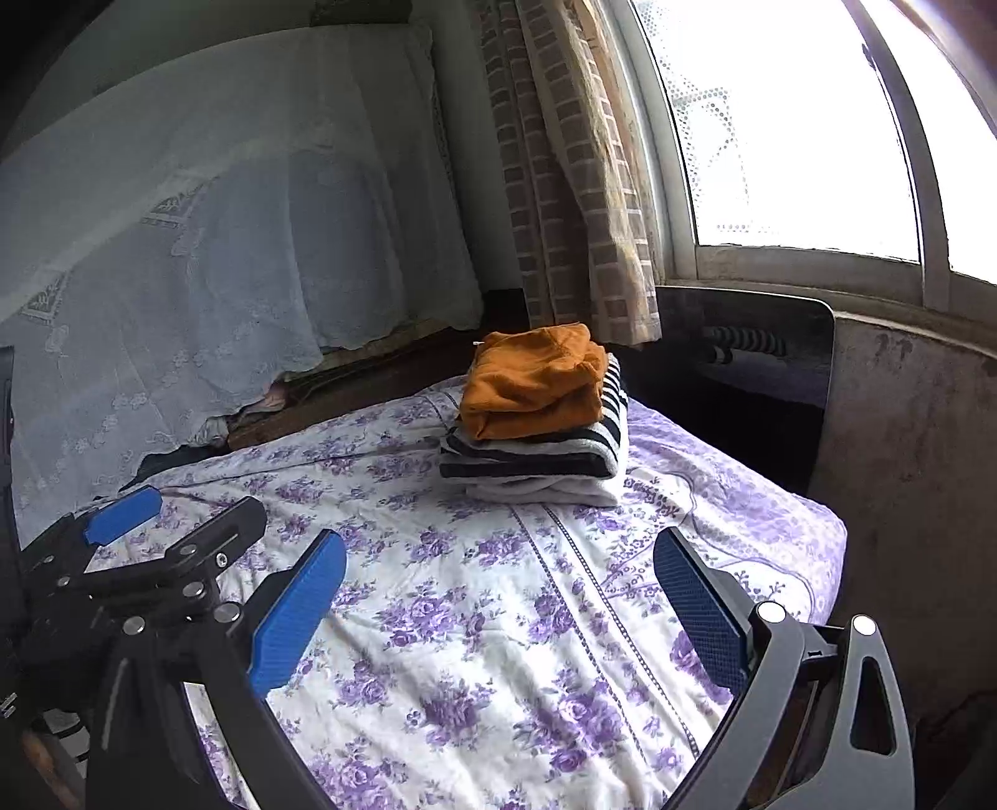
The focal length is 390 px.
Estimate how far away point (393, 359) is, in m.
0.906
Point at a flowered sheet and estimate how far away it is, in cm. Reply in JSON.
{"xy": [500, 656], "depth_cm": 24.0}
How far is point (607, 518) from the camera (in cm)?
36.0
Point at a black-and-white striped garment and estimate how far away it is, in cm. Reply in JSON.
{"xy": [583, 451], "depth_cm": 36.2}
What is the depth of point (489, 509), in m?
0.422
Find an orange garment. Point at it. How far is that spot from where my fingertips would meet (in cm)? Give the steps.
Where the fingertips would meet: pixel (503, 530), depth ≈ 12.9 cm
Orange garment: pixel (531, 384), depth ≈ 37.7 cm
Forward = object depth - fingertip depth = 37.7 - 12.9 = 24.8 cm
Right of the fingertips ≈ 2.9 cm
Down from the fingertips ≈ -7.6 cm
Distance = √(forward² + right² + down²) = √(24.8² + 2.9² + (-7.6)²) = 26.1 cm
